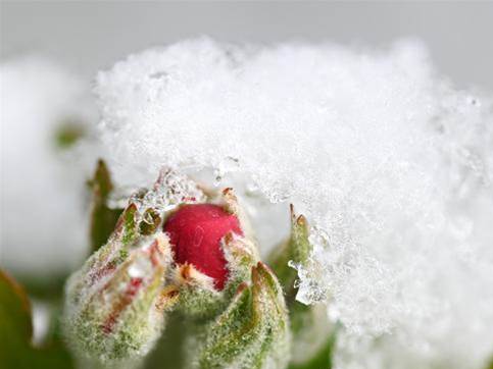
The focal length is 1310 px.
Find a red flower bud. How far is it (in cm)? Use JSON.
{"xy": [202, 239], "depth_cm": 9.6}
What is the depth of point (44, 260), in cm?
13.7
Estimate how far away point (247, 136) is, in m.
0.100
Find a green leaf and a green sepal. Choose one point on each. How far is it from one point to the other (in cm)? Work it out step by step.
Green leaf: pixel (101, 206), depth ≈ 10.7 cm
Green sepal: pixel (301, 313), depth ≈ 10.4 cm
Offset across the image ≈ 1.9 cm
Depth offset = 10.7 - 10.4 = 0.3 cm
Distance = sqrt(offset across the image^2 + depth offset^2) = sqrt(1.9^2 + 0.3^2) = 1.9 cm
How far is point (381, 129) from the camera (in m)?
0.105
